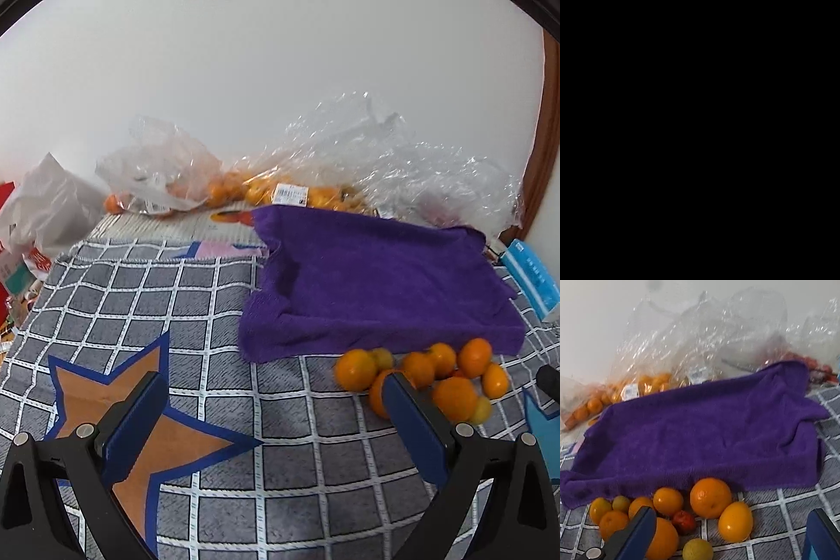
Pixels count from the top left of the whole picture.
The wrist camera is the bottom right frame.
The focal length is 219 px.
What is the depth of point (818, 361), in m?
0.394
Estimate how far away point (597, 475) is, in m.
0.287
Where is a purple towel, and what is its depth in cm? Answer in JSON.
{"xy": [706, 429], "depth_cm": 32.2}
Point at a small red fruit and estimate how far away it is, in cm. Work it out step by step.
Pixel: (684, 522)
Opposite edges: (677, 512), (691, 533)
Size in the image = sqrt((691 - 677)^2 + (533 - 512)^2) = 25 px
Actual size: about 2.5 cm
Depth = focal length * actual size / size in the image = 219 * 2.5 / 25 = 21.9 cm
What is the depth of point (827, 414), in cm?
25.9
